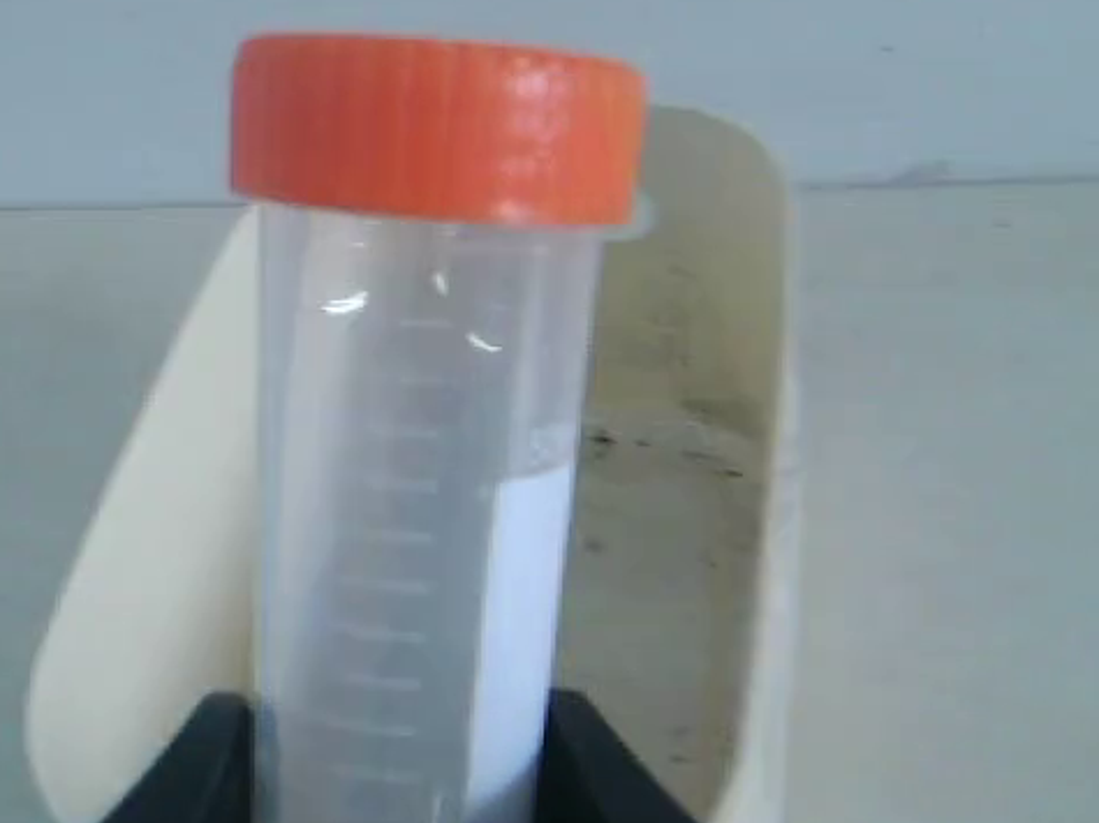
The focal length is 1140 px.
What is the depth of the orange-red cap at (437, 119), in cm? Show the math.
Actual span ≈ 1.3 cm
Endpoints: (430, 221), (443, 39)
Span in the image = √((443 − 430)² + (221 − 39)²) = 182 px
Depth = focal length × actual span ÷ span in the image = 1140 × 1.3 ÷ 182 = 8.1 cm
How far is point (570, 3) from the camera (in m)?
0.455
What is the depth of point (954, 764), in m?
0.337
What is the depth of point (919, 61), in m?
0.430
